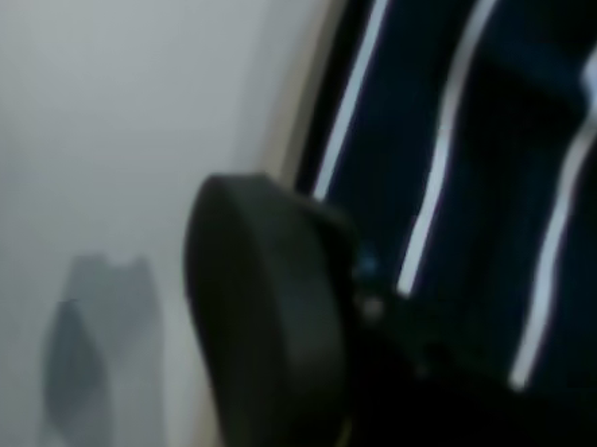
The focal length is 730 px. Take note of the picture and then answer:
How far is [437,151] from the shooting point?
16.7 centimetres

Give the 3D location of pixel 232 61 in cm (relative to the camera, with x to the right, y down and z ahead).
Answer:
(-1.4, -3.4, 15.8)

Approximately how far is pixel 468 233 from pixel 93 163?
3.20 inches

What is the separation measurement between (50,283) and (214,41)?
6.2 cm

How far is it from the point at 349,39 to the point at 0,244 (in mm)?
85

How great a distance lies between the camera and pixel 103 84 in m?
0.155

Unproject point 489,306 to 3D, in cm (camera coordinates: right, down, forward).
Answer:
(3.9, 1.8, 17.2)

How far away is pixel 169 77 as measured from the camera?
0.514 ft

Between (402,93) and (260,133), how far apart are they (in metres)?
0.030

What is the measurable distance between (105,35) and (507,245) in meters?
0.097

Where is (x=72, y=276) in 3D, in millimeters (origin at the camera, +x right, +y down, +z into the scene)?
(-48, 11, 152)

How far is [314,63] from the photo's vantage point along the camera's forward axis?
0.524ft

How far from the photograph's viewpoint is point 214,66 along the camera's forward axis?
158 mm

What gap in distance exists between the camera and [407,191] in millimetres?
165

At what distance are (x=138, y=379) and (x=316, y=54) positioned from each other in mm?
78

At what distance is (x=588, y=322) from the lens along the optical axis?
0.177 metres

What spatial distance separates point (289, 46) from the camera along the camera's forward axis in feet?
0.523

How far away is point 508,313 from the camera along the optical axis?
0.173m
